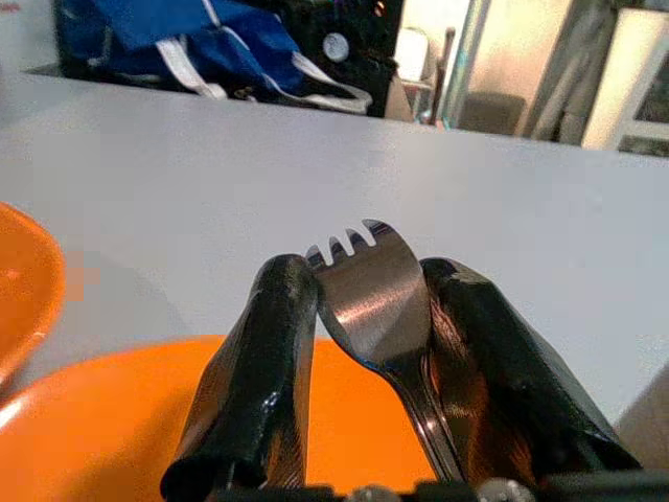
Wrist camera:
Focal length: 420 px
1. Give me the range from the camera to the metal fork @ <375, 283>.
Approximately 0.100 m
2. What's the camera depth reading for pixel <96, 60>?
Approximately 0.671 m
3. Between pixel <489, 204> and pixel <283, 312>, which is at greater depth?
Pixel <489, 204>
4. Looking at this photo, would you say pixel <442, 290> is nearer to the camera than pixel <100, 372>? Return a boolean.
True
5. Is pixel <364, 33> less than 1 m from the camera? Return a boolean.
True
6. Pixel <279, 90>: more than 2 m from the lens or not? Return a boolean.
False
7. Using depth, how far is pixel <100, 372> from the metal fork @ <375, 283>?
Approximately 0.129 m
